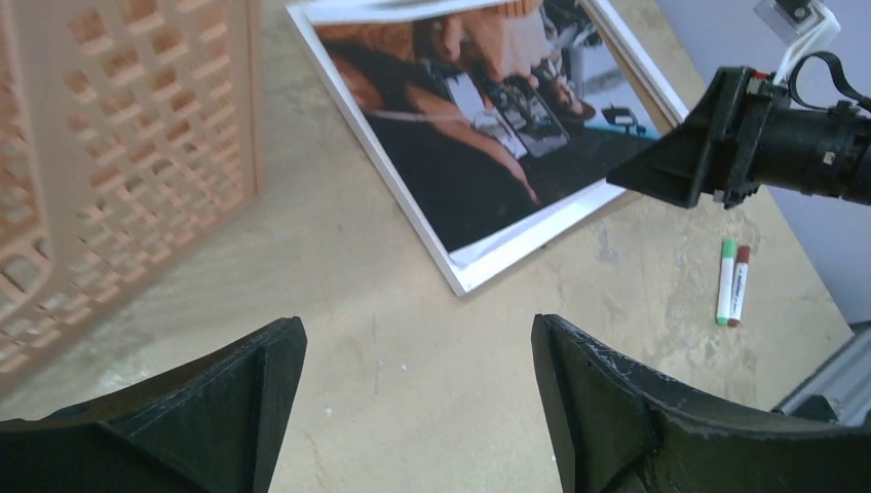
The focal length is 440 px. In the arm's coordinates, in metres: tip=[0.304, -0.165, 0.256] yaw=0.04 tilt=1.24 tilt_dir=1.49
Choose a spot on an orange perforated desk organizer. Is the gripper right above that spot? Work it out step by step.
Orange perforated desk organizer: pixel (131, 89)
Spot straight below the gripper: (330, 387)
Offset right in the picture ~ -0.116 m
Offset up in the picture ~ 0.098 m
Picture right, in the arm's axes = (cos(yaw), sin(yaw)) = (cos(0.04), sin(0.04)) = (0.999, 0.040)
Picture up, in the arm's axes = (-sin(yaw), cos(yaw)) = (-0.040, 0.999)
Move = offset right * picture right + offset up * picture up = -0.116 * (0.999, 0.040) + 0.098 * (-0.040, 0.999) = (-0.120, 0.093) m
Target = tip + move = (0.304, -0.165) + (-0.120, 0.093) = (0.184, -0.072) m
Distance to move = sqrt((-0.120)**2 + 0.093**2) = 0.152 m
Lined up (within 0.02 m)? 0.152 >= 0.02, so no
